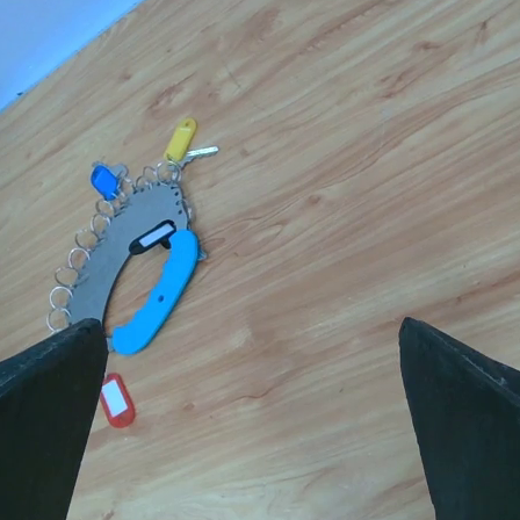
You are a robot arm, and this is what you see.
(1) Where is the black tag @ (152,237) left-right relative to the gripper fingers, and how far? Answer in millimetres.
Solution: Roughly 80 millimetres left.
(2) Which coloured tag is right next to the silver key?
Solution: The yellow tag
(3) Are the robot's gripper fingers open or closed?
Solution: Open
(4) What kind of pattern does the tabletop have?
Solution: Wood grain
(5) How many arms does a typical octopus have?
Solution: A typical octopus has eight arms.
